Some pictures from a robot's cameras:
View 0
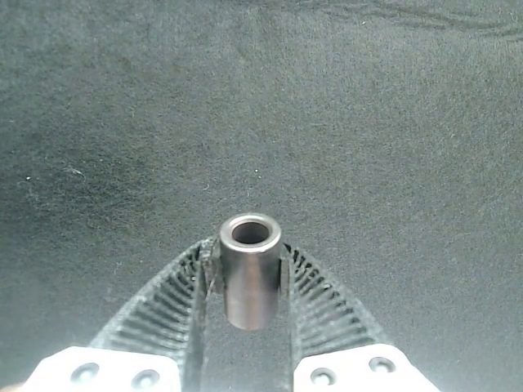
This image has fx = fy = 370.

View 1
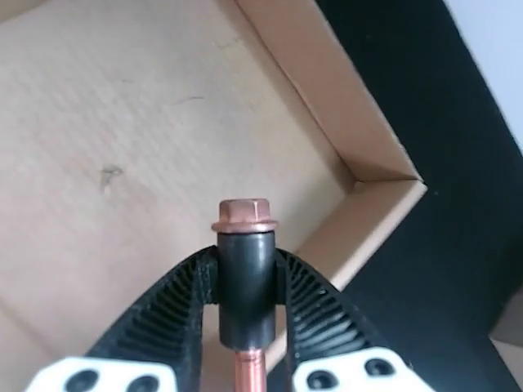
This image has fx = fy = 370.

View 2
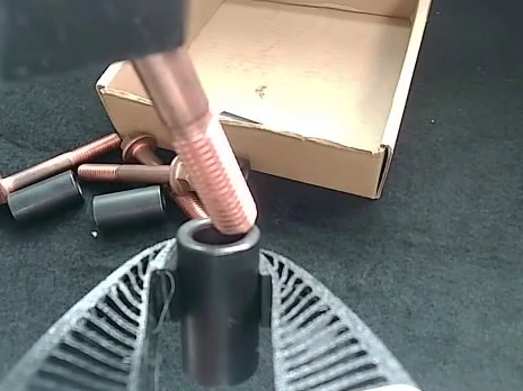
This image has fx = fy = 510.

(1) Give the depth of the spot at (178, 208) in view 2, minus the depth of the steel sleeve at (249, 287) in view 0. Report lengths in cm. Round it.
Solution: 16
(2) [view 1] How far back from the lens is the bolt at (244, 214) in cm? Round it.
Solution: 11
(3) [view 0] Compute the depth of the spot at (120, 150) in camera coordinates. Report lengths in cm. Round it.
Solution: 20
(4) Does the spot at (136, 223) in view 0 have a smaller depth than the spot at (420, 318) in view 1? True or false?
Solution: true
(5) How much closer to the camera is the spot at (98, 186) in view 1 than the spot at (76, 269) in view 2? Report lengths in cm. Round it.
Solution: 12
